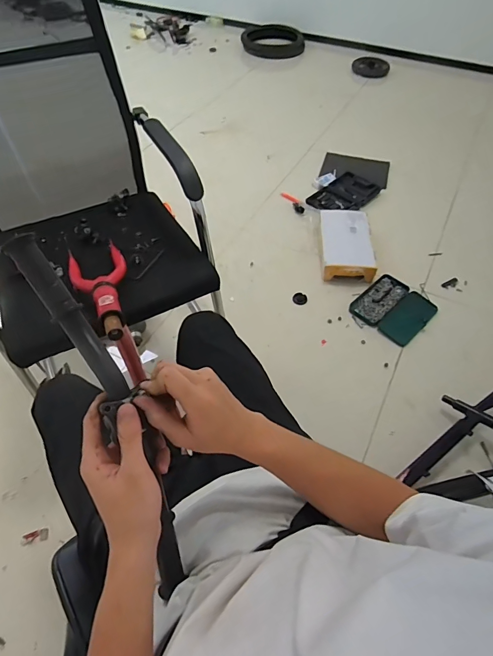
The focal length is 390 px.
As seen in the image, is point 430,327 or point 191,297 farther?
point 430,327

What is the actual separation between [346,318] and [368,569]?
3.717 ft

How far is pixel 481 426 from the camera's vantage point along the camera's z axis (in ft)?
3.709

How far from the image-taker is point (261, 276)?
64.77 inches

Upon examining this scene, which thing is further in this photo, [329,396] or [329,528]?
[329,396]

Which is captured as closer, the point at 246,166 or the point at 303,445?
the point at 303,445

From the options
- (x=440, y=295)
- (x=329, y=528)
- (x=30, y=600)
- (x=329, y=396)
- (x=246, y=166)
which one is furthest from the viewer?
(x=246, y=166)

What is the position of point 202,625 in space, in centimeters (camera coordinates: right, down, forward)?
(-4.0, 26.6, 34.8)

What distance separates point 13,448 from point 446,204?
73.51 inches

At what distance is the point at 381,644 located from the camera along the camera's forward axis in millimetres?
251

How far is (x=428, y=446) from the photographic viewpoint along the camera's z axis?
117.0cm

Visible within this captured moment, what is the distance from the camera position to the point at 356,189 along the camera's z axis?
1.843m

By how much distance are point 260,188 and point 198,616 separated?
1.845 m

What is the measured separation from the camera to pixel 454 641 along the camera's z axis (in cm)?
23.9

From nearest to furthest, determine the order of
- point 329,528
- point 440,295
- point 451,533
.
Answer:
point 451,533 < point 329,528 < point 440,295

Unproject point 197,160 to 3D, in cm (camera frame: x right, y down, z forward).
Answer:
(-26.6, -91.4, 211.9)

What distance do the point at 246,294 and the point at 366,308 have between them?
0.447 meters

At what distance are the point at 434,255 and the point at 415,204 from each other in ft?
0.981

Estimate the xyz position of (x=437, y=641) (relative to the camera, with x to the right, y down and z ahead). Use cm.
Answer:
(11.8, 19.5, 24.2)

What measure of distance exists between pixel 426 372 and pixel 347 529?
942mm

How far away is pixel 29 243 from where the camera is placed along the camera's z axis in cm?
37.3

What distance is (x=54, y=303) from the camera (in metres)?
0.384

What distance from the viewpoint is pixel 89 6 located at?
0.865m
